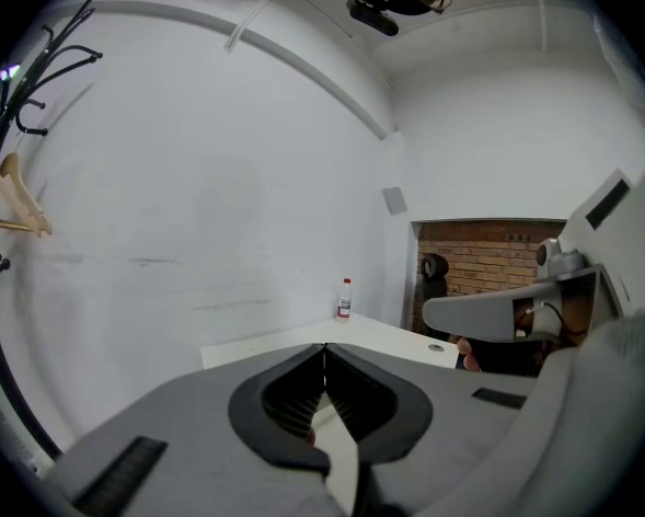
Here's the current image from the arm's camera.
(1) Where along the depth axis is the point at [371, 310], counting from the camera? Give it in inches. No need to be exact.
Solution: 46 in
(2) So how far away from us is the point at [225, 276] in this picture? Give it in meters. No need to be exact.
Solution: 0.53 m
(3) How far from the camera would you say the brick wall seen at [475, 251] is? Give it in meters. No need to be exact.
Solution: 0.98 m
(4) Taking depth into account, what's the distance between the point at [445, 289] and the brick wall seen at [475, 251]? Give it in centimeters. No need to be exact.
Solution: 39 cm
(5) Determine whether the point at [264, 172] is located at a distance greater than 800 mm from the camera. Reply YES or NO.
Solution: NO
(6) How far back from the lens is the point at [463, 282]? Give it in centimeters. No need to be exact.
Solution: 103 cm
